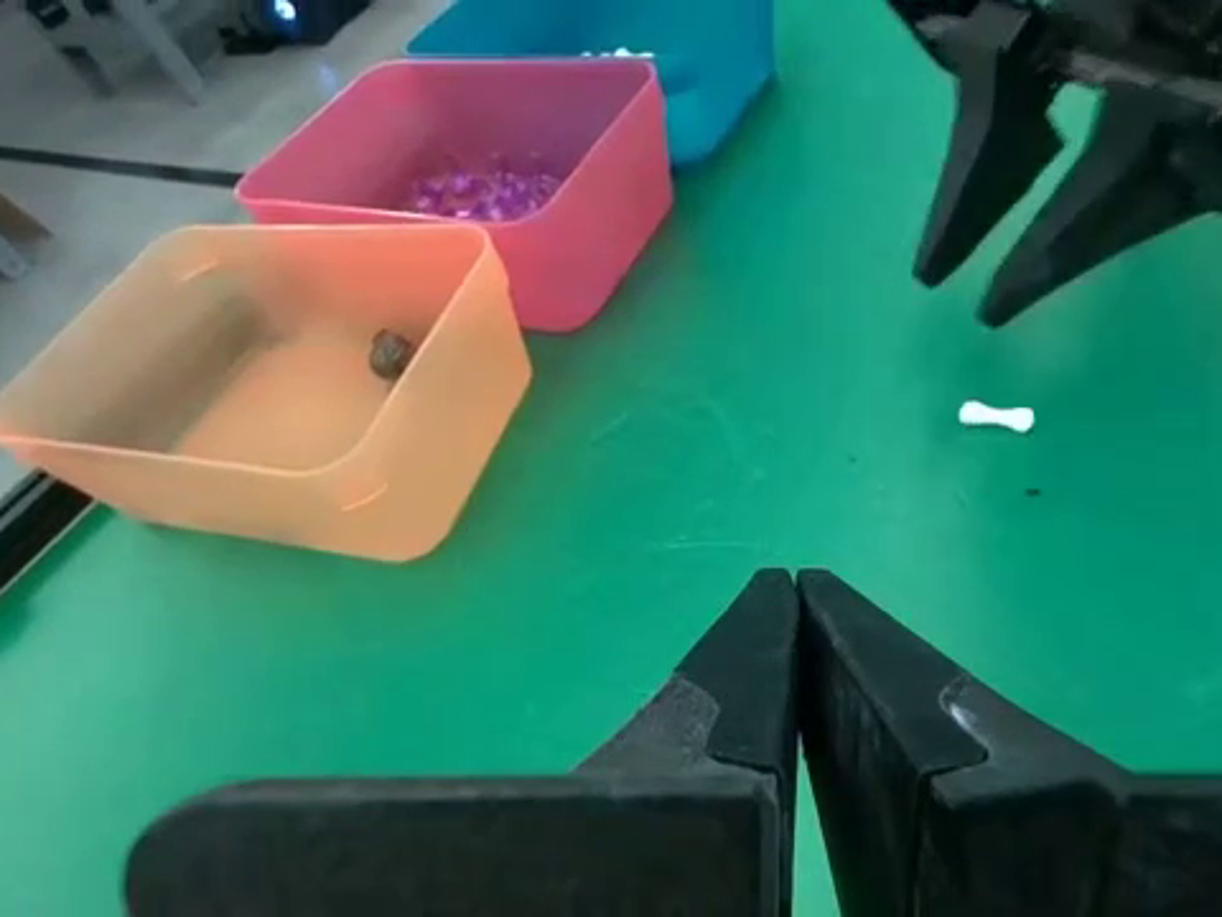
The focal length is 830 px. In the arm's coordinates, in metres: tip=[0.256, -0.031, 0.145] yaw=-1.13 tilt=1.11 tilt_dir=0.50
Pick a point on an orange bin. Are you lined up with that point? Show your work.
Orange bin: pixel (266, 383)
Where the gripper would land if lowered vertically: below the picture
Gap right in the picture: about -0.261 m
Gap up in the picture: about 0.251 m
Picture right, in the arm's axes = (cos(yaw), sin(yaw)) = (cos(-1.13), sin(-1.13)) = (0.427, -0.904)
Picture up, in the arm's axes = (-sin(yaw), cos(yaw)) = (0.904, 0.427)
Move = gap right * picture right + gap up * picture up = -0.261 * (0.427, -0.904) + 0.251 * (0.904, 0.427) = (0.115, 0.343) m
Goal = tip + move = (0.256, -0.031) + (0.115, 0.343) = (0.371, 0.312) m
Length of the move = sqrt(0.115^2 + 0.343^2) = 0.362 m
Lined up (within 0.02 m)? 0.362 >= 0.02, so no
